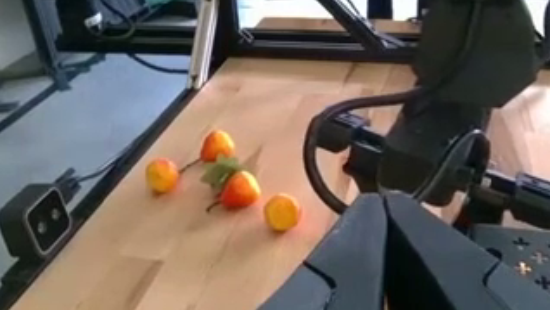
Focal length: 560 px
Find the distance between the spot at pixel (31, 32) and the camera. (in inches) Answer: Somewhere near 121.4 in.
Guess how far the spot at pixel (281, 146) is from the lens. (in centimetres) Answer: It's roughly 60.7 cm from the lens.
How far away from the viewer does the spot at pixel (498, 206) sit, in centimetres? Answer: Depth: 36.4 cm.
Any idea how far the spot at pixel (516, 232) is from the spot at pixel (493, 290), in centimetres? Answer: Close to 21.9 cm.
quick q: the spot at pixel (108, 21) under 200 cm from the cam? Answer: Yes.
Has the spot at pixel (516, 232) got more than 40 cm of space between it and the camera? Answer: No.
